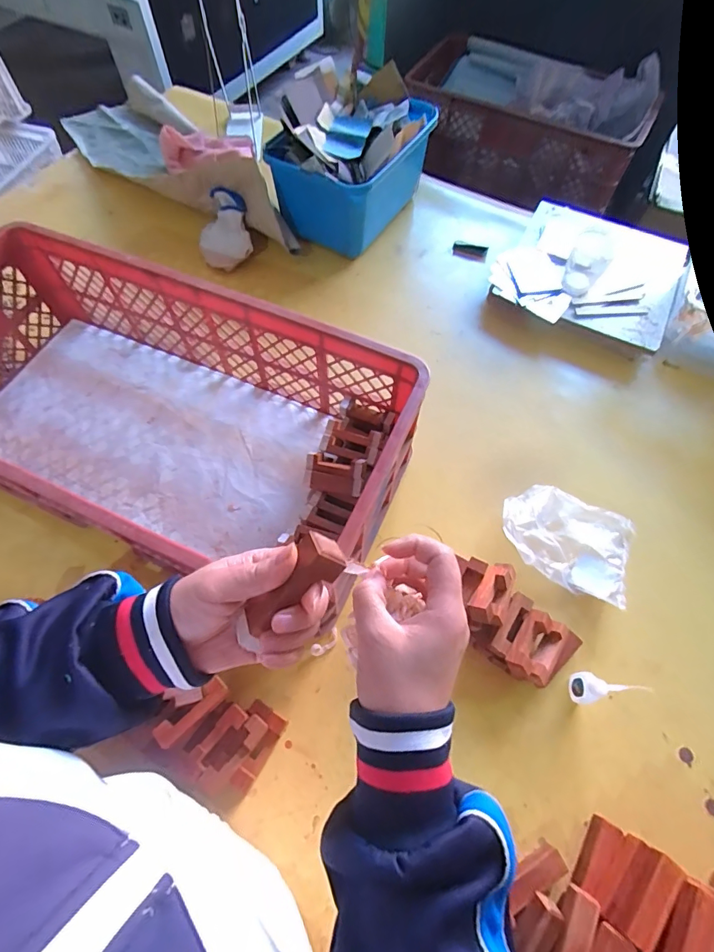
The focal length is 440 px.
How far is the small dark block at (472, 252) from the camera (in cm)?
89.7
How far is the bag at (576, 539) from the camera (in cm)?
60.5
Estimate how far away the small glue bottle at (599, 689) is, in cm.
48.5
